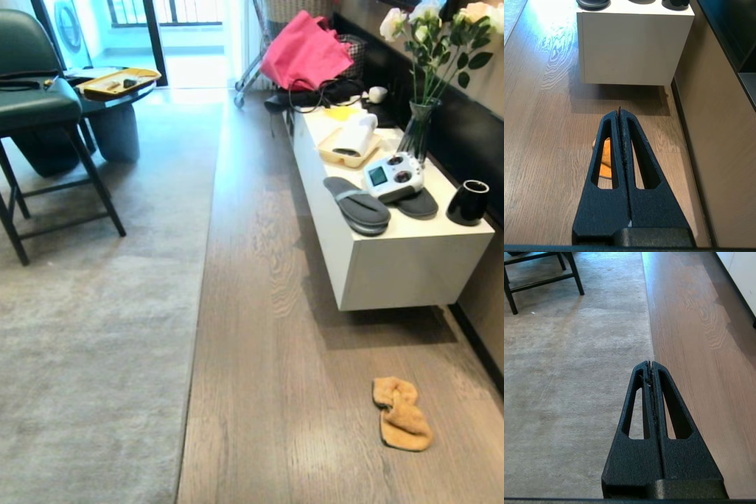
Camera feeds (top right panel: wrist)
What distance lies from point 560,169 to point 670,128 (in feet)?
1.60

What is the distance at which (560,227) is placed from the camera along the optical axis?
66.8 centimetres

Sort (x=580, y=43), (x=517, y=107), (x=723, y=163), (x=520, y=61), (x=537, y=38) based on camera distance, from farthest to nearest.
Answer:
(x=537, y=38) → (x=520, y=61) → (x=517, y=107) → (x=580, y=43) → (x=723, y=163)

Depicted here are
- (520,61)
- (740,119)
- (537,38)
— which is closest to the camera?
(740,119)

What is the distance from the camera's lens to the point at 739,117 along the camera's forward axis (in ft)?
2.00

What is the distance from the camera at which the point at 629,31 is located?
2.518 ft

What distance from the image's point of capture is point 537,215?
0.68 metres

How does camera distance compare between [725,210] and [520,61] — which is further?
[520,61]

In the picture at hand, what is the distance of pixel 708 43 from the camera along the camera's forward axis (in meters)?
0.78

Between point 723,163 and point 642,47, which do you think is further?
point 642,47

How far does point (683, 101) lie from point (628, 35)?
0.36 m

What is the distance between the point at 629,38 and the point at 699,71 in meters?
0.27

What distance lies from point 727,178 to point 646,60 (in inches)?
19.43

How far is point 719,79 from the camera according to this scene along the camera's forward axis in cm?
70.7

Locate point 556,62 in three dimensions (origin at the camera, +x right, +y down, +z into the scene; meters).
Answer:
(-0.394, -0.338, 1.154)

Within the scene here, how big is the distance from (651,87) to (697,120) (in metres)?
0.37

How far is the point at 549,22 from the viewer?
1.40 meters

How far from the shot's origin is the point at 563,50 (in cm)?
123.1

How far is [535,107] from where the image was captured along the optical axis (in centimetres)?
94.9

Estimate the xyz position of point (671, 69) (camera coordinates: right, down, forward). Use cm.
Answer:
(15.6, -22.4, 90.9)

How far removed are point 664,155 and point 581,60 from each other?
0.48 meters

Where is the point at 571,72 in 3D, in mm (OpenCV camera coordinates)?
(-303, -277, 1122)

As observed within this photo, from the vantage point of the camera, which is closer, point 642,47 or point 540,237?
point 540,237
